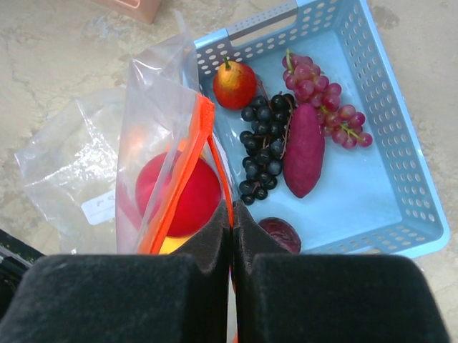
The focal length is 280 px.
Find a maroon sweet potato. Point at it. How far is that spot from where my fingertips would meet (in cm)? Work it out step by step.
Where the fingertips would meet: pixel (231, 205), depth ≈ 15.0 cm
Maroon sweet potato: pixel (304, 153), depth ≈ 32.5 cm
Forward = object depth − fingertip depth = 32.5 − 15.0 = 17.5 cm
Right of the fingertips ≈ 8.3 cm
Down from the fingertips ≈ -4.0 cm
Total distance = √(forward² + right² + down²) = √(17.5² + 8.3² + (-4.0)²) = 19.8 cm
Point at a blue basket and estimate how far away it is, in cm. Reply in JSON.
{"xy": [373, 204], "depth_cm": 36.3}
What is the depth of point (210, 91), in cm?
38.7
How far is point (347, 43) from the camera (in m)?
0.349
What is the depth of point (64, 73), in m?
0.428
